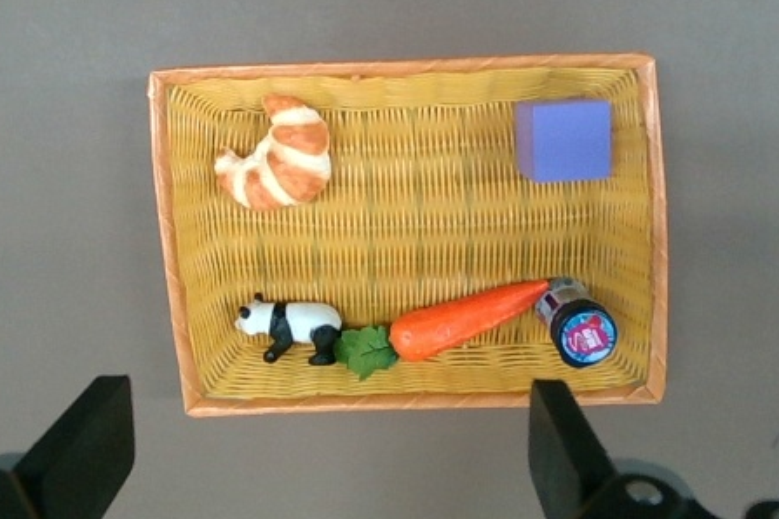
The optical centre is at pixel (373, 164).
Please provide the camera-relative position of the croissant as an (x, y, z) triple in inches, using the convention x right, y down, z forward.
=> (-2.7, 0.2, 21.2)
